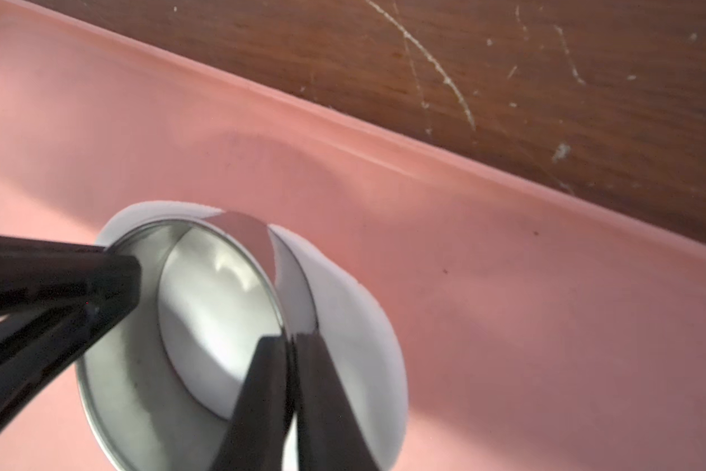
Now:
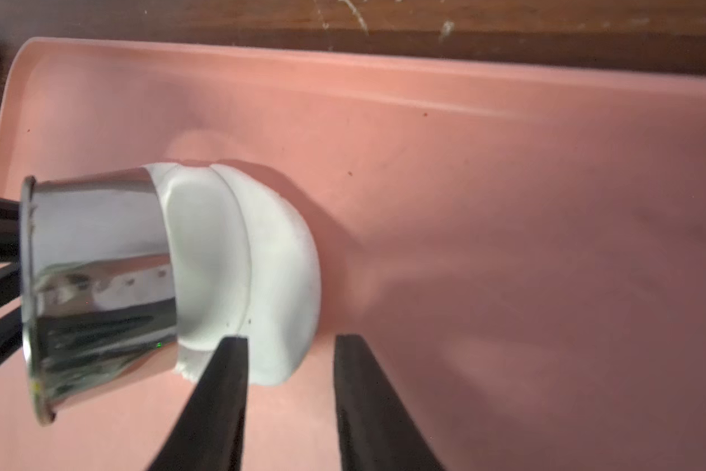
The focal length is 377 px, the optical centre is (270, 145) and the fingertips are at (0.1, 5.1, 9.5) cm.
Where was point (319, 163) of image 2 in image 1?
[409, 252]
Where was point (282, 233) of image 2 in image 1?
[358, 314]
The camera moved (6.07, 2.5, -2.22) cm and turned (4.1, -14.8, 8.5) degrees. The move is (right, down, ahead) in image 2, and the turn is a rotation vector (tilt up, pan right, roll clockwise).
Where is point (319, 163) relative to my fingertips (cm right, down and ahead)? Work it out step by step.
In image 1: (409, 252)
Lens distortion: small
With the camera's turn undone = (409, 252) rotated by (-4.1, 14.8, -8.5) degrees = (560, 267)
Disparity in x = 560 − 319 = 241 px
Pixels from centre = 560 − 270 = 290 px
Depth = (focal length × move right − pixels from centre × move ahead) ÷ disparity = (377 × 6.07 − 290 × (-2.22)) ÷ 241 = (2288.39 − (-643.8)) ÷ 241 = 2932.19 ÷ 241 = 12.2 cm
Right of the camera = (x − centre x) × depth ÷ focal length = (319 − 270) × 12.2 ÷ 377 = 1.6 cm
Down from the camera = (y − centre y) × depth ÷ focal length = (163 − 145) × 12.2 ÷ 377 = 0.6 cm
Offset = (right, down, depth) − fingertips = (1.6, 0.6, 12.2) − (0.1, 5.1, 9.5) = (1.5, -4.5, 2.7) cm
Between the fingers? no
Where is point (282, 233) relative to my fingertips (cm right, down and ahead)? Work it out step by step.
In image 1: (358, 314)
Lens distortion: small
With the camera's turn undone = (358, 314) rotated by (-4.1, 14.8, -8.5) degrees = (507, 344)
Disparity in x = 507 − 282 = 225 px
Pixels from centre = 507 − 270 = 237 px
Depth = (focal length × move right − pixels from centre × move ahead) ÷ disparity = (377 × 6.07 − 237 × (-2.22)) ÷ 225 = (2288.39 − (-526.14)) ÷ 225 = 2814.53 ÷ 225 = 12.5 cm
Right of the camera ≈ 0.4 cm
Down from the camera ≈ 2.7 cm
Offset = (right, down, depth) − fingertips = (0.4, 2.7, 12.5) − (0.1, 5.1, 9.5) = (0.3, -2.4, 3.0) cm
Between the fingers? no
